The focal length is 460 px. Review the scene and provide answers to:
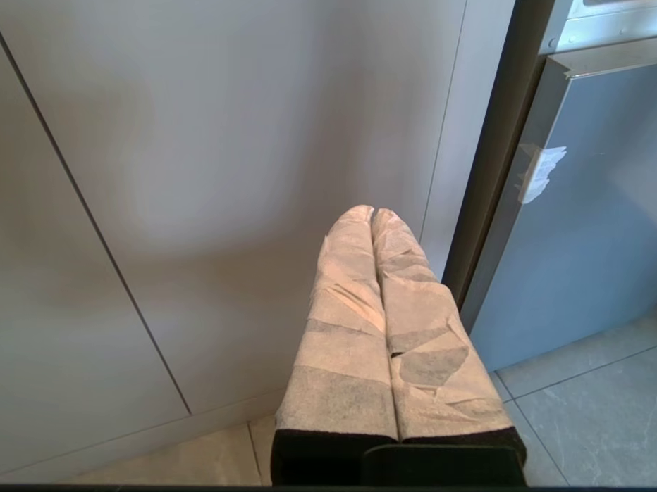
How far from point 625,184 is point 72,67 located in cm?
76.5

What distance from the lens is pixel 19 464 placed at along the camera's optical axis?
81.7 cm

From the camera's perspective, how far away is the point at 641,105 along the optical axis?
60.9 centimetres

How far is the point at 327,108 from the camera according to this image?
534 millimetres

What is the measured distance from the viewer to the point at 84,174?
48.2 cm

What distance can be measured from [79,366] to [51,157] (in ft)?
1.205

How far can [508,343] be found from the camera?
3.328 feet

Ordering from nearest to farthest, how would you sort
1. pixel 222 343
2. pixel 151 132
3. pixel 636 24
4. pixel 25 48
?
pixel 25 48
pixel 151 132
pixel 636 24
pixel 222 343

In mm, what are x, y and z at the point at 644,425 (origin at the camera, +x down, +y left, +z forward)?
(407, -712, 1045)

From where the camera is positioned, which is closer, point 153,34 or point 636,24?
point 153,34

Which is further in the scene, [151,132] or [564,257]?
[564,257]

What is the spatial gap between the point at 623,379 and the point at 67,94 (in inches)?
49.83

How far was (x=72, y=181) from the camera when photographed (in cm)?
48.4

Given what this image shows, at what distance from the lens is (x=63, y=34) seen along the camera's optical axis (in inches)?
15.35

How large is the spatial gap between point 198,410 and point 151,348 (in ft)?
0.828

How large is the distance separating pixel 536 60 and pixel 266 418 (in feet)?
2.792

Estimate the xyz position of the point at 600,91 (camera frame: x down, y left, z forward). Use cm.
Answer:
(-18.7, -32.8, 56.2)

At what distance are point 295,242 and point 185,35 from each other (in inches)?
12.55

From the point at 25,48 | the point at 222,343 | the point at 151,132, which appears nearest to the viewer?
the point at 25,48

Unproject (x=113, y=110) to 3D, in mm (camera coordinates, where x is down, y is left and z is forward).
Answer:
(-132, 210, 447)

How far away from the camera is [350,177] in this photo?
24.44 inches

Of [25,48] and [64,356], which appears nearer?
[25,48]

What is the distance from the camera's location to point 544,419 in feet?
3.452
